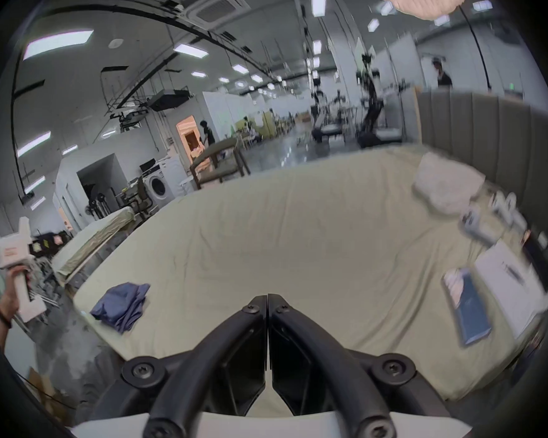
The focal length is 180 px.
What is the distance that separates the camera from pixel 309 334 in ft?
0.218

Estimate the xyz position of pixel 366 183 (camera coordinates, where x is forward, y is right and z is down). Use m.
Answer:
(0.610, 0.352, -0.136)

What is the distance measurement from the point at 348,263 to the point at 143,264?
0.723m

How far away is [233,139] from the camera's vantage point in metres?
2.009

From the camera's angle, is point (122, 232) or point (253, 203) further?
point (122, 232)

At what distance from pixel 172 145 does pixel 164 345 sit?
8.922 meters

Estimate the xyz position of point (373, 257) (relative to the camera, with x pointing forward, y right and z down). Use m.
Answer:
(0.338, 0.212, 0.083)

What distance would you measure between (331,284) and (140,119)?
931.7 centimetres

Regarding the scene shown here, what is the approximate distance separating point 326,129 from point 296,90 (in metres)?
4.454

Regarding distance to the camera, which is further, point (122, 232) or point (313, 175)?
point (122, 232)

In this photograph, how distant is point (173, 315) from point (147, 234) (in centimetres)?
73.2

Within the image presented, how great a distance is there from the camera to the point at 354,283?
1.002 feet

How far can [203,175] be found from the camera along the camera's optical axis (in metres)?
1.970

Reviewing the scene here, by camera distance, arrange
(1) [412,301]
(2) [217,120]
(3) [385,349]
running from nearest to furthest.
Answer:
1. (3) [385,349]
2. (1) [412,301]
3. (2) [217,120]

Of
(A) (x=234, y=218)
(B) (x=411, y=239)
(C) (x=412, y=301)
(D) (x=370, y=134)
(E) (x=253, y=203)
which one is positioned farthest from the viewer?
(D) (x=370, y=134)

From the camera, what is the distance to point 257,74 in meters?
6.069

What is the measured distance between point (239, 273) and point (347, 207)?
1.211ft

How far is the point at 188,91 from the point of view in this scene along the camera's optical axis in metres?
5.838

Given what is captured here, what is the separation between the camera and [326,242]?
42.3 centimetres

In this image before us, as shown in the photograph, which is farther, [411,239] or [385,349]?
[411,239]

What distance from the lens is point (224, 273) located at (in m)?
0.430

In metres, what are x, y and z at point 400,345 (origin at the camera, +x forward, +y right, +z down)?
(0.178, 0.192, 0.190)

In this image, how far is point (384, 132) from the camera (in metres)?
2.031
